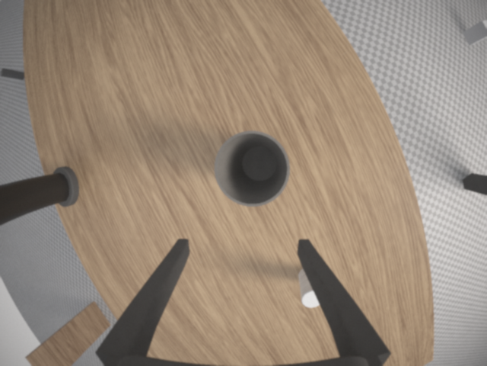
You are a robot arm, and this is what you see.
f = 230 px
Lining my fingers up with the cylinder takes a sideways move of 9.0 centimetres right.
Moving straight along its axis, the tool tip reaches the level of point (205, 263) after 18.4 centimetres.
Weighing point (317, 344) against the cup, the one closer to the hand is the cup.
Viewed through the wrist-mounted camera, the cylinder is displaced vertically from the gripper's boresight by 13.2 centimetres down.
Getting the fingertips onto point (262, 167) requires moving 2.9 centimetres right, 2.4 centimetres up and 18.8 centimetres forward.
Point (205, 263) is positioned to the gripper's left.
